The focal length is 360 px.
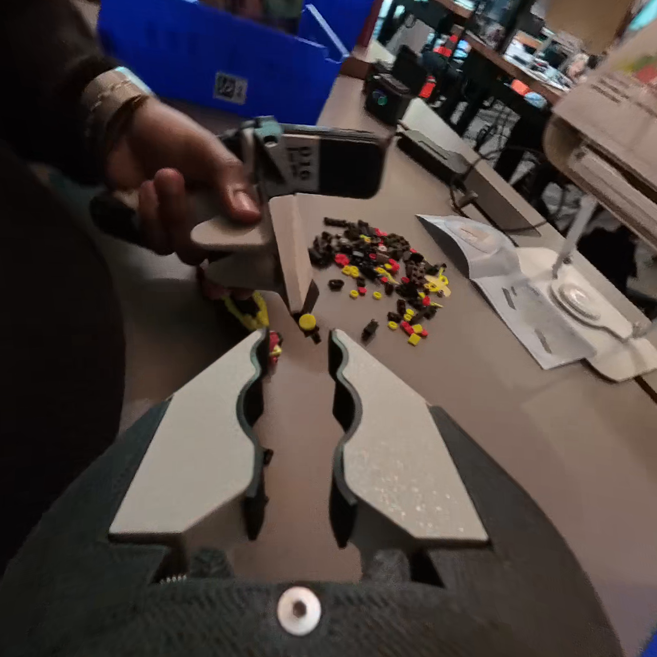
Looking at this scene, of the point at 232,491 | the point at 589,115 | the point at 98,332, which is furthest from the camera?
the point at 589,115

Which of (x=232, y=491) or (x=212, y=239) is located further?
(x=212, y=239)

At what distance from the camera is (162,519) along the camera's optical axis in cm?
6.0

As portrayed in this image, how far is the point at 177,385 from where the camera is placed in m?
0.228

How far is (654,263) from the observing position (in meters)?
2.605

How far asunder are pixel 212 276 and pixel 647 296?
2.642m

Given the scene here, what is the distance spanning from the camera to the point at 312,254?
36.8cm

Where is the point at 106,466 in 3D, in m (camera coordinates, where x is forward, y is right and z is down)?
(0.069, -0.047, 0.030)

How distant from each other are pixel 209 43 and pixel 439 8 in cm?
239.4

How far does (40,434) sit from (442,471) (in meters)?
0.167

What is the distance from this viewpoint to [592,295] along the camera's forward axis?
0.562 metres

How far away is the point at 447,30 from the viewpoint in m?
2.250

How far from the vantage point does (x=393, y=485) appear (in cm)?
7.1

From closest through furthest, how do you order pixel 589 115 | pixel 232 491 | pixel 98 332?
pixel 232 491
pixel 98 332
pixel 589 115

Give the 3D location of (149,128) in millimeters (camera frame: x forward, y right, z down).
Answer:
(232, -115, -124)

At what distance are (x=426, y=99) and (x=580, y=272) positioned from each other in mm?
2729

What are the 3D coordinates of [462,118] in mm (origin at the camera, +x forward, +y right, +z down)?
(2482, 819, -1294)

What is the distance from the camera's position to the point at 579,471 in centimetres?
32.0

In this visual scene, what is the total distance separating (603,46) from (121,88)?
2.182 meters

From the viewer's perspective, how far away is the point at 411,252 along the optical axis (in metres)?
0.450

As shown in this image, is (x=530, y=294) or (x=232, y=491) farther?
(x=530, y=294)

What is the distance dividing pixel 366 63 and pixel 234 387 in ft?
3.182
